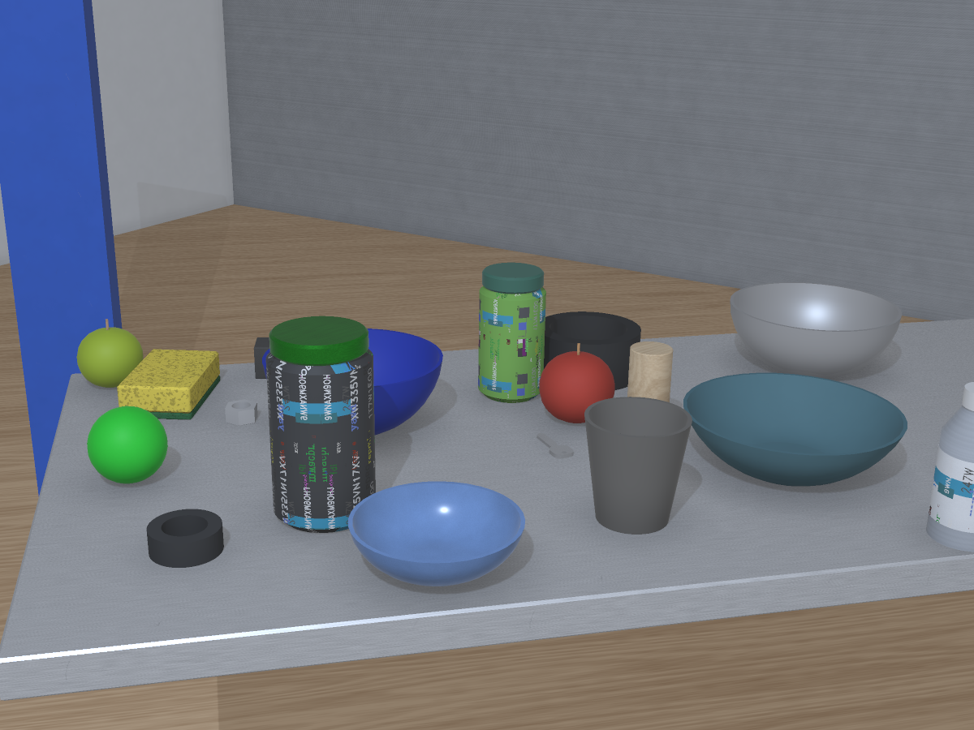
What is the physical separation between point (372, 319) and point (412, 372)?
244.6 cm

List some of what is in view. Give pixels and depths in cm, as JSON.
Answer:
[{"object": "bowl", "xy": [794, 427], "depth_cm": 106.1}]

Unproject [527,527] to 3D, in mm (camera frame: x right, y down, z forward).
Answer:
(30, 120, 902)

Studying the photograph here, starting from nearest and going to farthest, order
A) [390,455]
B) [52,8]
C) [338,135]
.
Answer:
[390,455] < [52,8] < [338,135]

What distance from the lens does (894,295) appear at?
3650mm

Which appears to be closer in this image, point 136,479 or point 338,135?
point 136,479

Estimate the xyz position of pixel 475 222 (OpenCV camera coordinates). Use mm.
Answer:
(-42, -507, 4355)

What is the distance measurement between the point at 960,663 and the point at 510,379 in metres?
1.186

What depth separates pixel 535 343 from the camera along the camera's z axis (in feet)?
3.664

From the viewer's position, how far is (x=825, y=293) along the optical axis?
1290 millimetres

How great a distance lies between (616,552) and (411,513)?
0.149 meters

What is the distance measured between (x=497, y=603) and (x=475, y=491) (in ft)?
0.350

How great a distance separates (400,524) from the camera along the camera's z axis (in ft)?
2.876

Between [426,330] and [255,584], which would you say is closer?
[255,584]

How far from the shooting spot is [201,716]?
1.778m

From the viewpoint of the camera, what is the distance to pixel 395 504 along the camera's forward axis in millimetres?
880

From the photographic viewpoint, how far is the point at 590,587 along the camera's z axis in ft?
2.698

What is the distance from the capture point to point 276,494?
0.892 m
